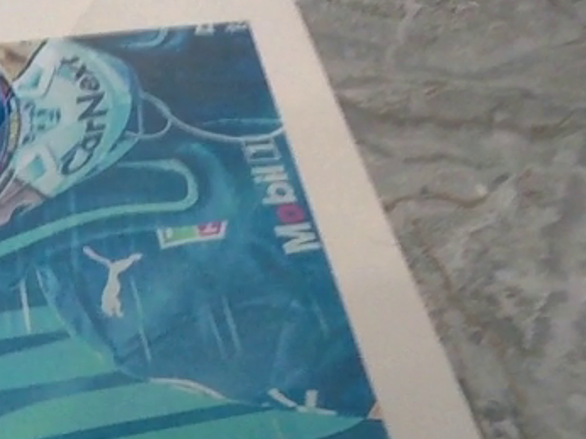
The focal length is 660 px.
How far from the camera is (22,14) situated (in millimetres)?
282

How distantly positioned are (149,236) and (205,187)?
2.7 cm

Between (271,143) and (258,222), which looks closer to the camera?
(258,222)

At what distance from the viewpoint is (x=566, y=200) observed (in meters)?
0.242

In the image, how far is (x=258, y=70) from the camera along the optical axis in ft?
0.890

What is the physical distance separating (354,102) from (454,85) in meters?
0.046

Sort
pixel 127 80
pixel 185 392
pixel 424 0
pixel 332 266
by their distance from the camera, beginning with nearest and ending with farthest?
1. pixel 185 392
2. pixel 332 266
3. pixel 127 80
4. pixel 424 0

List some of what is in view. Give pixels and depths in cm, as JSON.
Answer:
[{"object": "white mat", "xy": [385, 295], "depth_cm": 21.2}]

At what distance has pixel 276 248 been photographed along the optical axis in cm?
22.0

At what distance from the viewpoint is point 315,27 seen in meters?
0.292

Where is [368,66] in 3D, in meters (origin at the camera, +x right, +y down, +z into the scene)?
(0.032, -0.065, 0.278)

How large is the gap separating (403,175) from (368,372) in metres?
0.078

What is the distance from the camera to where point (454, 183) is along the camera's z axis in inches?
9.55

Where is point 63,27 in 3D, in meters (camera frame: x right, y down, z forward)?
(-0.099, -0.082, 0.278)

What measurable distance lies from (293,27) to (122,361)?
0.547ft

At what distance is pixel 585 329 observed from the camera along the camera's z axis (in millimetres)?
210

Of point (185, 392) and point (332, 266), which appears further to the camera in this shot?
point (332, 266)

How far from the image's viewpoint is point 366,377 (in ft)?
0.643
